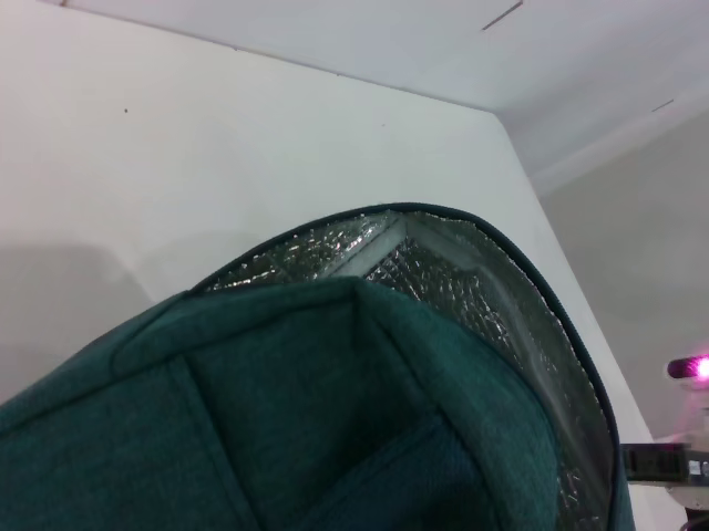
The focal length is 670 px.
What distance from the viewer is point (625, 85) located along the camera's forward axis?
3.192 feet

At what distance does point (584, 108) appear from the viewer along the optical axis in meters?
1.011

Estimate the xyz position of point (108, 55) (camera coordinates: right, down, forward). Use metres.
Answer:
(-0.142, -0.126, 0.403)

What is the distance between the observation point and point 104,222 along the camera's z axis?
351mm

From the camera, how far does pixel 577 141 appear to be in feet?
3.853

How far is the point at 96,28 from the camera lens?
0.405 m

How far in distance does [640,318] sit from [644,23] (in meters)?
0.854

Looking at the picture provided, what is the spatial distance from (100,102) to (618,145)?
115.1cm

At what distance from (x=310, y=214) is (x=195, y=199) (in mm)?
107

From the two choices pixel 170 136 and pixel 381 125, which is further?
pixel 381 125

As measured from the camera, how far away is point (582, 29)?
0.720 metres

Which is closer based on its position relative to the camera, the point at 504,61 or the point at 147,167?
the point at 147,167

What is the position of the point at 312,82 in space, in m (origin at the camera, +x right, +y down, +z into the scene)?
(-0.029, -0.158, 0.575)

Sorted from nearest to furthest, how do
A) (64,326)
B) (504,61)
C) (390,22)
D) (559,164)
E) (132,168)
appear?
(64,326) → (132,168) → (390,22) → (504,61) → (559,164)

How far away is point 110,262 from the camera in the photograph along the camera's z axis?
34.3 centimetres

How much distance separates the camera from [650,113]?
3.850 feet

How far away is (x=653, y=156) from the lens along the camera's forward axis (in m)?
1.377

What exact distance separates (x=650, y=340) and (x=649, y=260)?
0.178 meters

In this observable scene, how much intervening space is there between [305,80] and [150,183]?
223 millimetres

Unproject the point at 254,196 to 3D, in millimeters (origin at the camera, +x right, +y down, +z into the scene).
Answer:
(-62, -48, 452)

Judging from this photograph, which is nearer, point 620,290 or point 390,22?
point 390,22

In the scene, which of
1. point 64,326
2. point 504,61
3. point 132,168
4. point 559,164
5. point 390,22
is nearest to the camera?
point 64,326
